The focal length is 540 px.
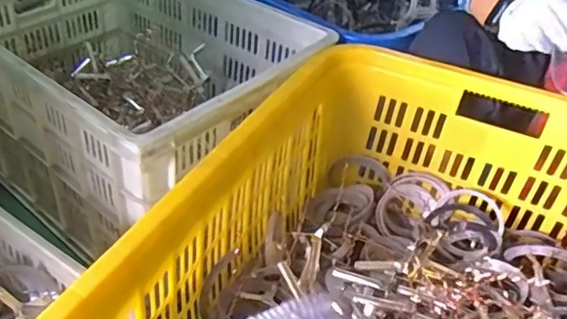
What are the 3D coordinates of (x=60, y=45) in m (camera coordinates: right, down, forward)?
(-0.543, -0.276, 1.244)

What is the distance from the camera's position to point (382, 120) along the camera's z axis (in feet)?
3.290

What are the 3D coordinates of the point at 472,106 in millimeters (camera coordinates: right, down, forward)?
(336, -95, 1051)

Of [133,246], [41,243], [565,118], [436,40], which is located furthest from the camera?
[436,40]

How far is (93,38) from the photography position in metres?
1.299

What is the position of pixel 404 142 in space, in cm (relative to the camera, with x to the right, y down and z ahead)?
(21.0, -3.0, 101.5)

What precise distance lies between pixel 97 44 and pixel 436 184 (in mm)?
856

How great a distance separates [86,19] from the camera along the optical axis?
50.76 inches

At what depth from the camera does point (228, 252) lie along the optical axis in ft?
2.568

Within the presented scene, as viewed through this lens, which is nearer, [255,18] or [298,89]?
[298,89]

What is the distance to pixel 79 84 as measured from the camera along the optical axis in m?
1.140

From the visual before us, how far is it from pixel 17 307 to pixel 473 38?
0.833m

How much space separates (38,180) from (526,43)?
0.855m

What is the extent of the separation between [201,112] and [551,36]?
1.517 feet

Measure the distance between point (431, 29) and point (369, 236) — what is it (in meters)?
0.387

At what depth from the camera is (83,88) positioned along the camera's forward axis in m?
1.150

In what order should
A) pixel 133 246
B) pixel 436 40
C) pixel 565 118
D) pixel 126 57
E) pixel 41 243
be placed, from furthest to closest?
pixel 126 57, pixel 436 40, pixel 565 118, pixel 41 243, pixel 133 246

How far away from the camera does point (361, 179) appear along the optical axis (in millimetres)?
1080

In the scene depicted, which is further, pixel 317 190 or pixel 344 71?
pixel 317 190

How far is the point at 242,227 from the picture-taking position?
817 millimetres

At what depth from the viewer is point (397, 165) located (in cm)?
104.6

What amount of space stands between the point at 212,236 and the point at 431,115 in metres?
0.464

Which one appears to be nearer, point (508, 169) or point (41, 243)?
point (41, 243)
